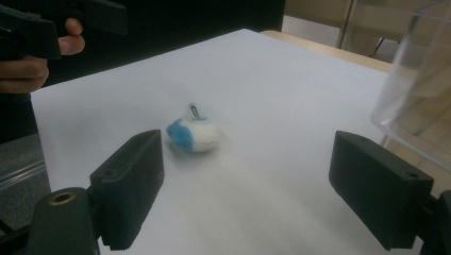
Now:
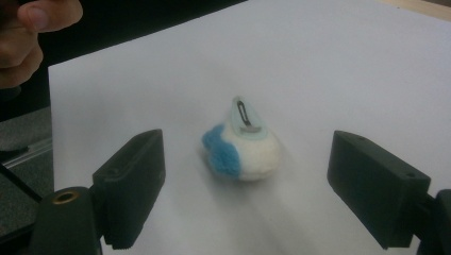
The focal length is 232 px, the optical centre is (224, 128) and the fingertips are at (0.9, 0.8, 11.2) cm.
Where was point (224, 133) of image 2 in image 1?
[181, 122]
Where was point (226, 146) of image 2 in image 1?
[182, 128]
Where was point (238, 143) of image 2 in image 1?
[190, 125]
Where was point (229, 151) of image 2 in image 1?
[184, 131]
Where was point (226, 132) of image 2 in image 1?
[182, 121]
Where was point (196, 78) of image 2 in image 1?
[160, 95]
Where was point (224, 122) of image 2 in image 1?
[182, 117]
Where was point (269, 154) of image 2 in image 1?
[211, 132]
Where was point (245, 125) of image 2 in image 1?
[195, 117]
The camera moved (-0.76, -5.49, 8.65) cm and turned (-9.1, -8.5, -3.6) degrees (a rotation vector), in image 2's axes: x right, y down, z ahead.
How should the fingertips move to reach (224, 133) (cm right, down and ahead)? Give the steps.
Match in image 1: (181, 122)
Lens distortion: small
Corrected for the turn = (181, 122) rotated by (9.1, 8.5, 3.6) degrees = (217, 83)
Disparity in y = 83 - 133 = -50 px
Pixels from centre = 83 - 128 = -45 px
Depth = (focal length * move down - pixels from centre * move ahead) / disparity = (232 * (-5.49) - (-45) * 8.65) / (-50) = (-1273.68 - (-389.25)) / (-50) = -884.43 / (-50) = 17.7 cm
Right of the camera = (x - centre x) * depth / focal length = (224 - 224) * 17.7 / 232 = 0.0 cm
Down from the camera = (y - centre y) * depth / focal length = (133 - 128) * 17.7 / 232 = 0.4 cm
Offset = (right, down, depth) - fingertips = (0.0, 0.4, 17.7) - (0.9, 0.8, 11.2) = (-0.9, -0.4, 6.5) cm
Between the fingers? no
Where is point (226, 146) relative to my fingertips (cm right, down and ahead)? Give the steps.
Match in image 1: (182, 128)
Lens distortion: small
Corrected for the turn = (182, 128) rotated by (9.1, 8.5, 3.6) degrees = (218, 90)
Disparity in y = 90 - 146 = -56 px
Pixels from centre = 90 - 128 = -38 px
Depth = (focal length * move down - pixels from centre * move ahead) / disparity = (232 * (-5.49) - (-38) * 8.65) / (-56) = (-1273.68 - (-328.7)) / (-56) = -944.98 / (-56) = 16.9 cm
Right of the camera = (x - centre x) * depth / focal length = (226 - 224) * 16.9 / 232 = 0.1 cm
Down from the camera = (y - centre y) * depth / focal length = (146 - 128) * 16.9 / 232 = 1.3 cm
Offset = (right, down, depth) - fingertips = (0.1, 1.3, 16.9) - (0.9, 0.8, 11.2) = (-0.8, 0.5, 5.7) cm
Between the fingers? no
